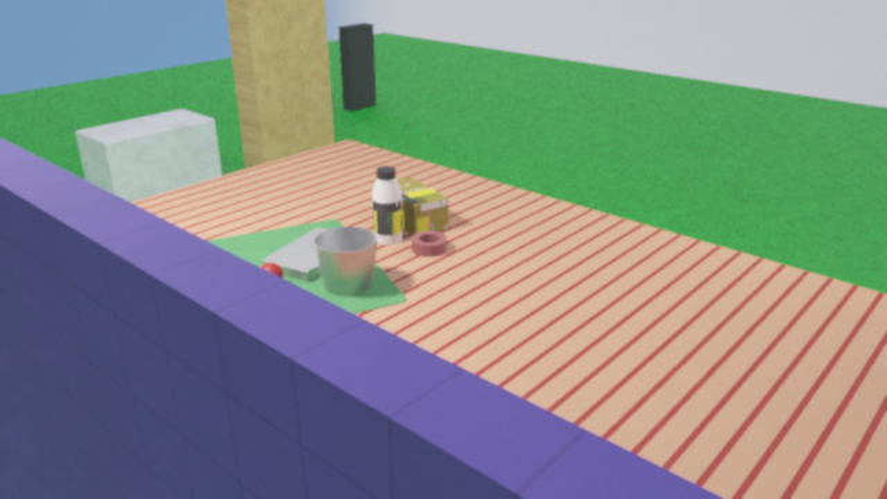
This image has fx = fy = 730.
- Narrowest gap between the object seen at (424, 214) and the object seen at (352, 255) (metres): 0.141
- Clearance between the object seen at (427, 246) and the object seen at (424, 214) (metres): 0.022
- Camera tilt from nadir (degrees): 65
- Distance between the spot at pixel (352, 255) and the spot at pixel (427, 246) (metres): 0.168
